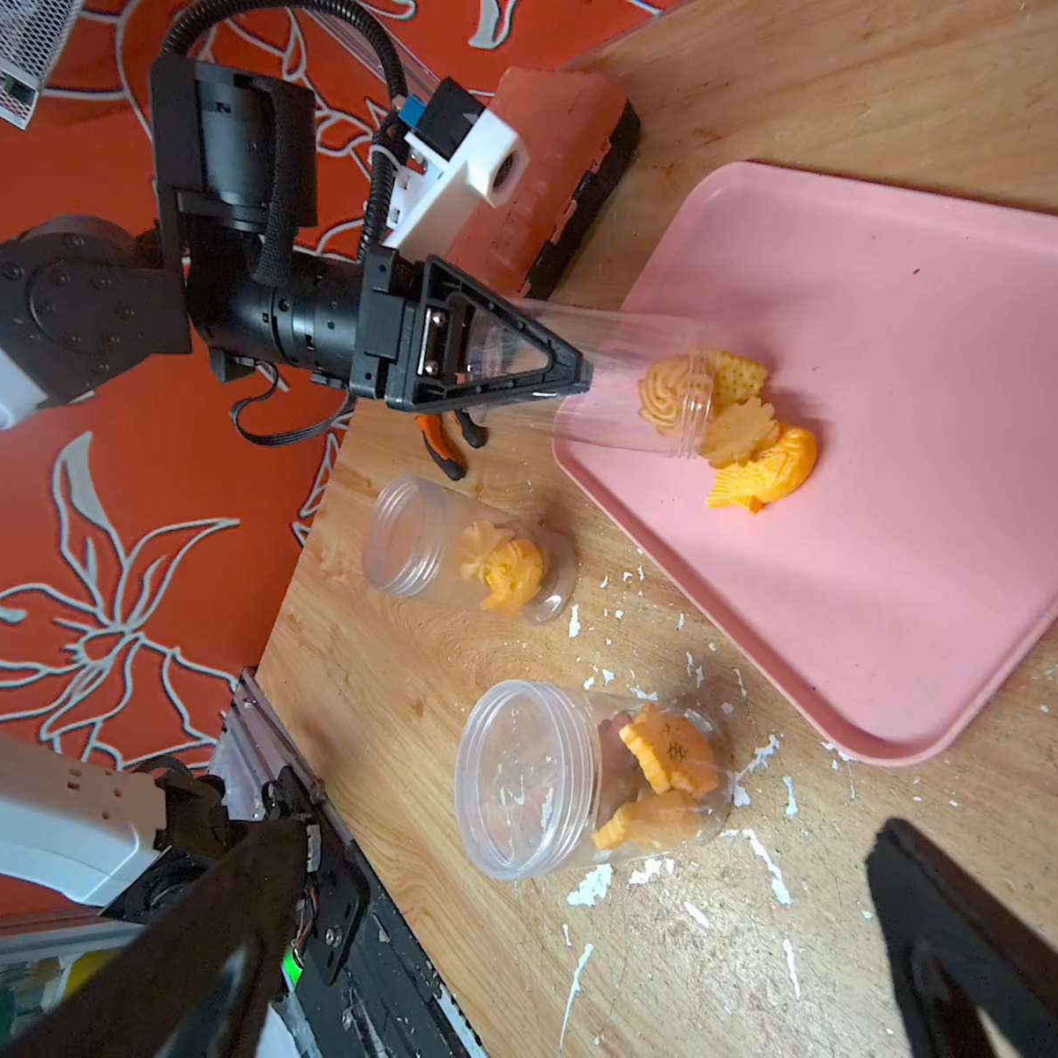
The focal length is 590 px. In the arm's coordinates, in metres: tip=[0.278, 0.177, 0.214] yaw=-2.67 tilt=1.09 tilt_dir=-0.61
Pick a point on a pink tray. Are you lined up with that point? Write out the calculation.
Pink tray: pixel (993, 411)
Where the gripper would land if it went straight down: (933, 829)
Gap right in the picture ≈ 0.057 m
Gap up in the picture ≈ 0.152 m
Picture right, in the arm's axes = (cos(yaw), sin(yaw)) = (cos(-2.67), sin(-2.67)) = (-0.891, -0.454)
Picture up, in the arm's axes = (-sin(yaw), cos(yaw)) = (0.454, -0.891)
Move = gap right × picture right + gap up × picture up = 0.057 × (-0.891, -0.454) + 0.152 × (0.454, -0.891) = (0.018, -0.161) m
New position = tip + move = (0.278, 0.177) + (0.018, -0.161) = (0.296, 0.016) m
Distance to move = √(0.018² + (-0.161)²) = 0.162 m
Lined up (within 0.02 m)? 0.162 ≥ 0.02, so no
